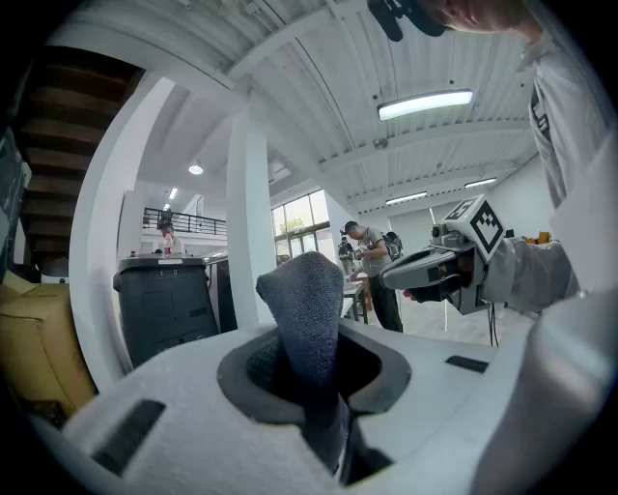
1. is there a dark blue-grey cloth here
yes
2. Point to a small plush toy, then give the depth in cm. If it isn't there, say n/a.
n/a
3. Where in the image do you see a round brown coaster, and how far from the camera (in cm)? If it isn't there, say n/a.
n/a
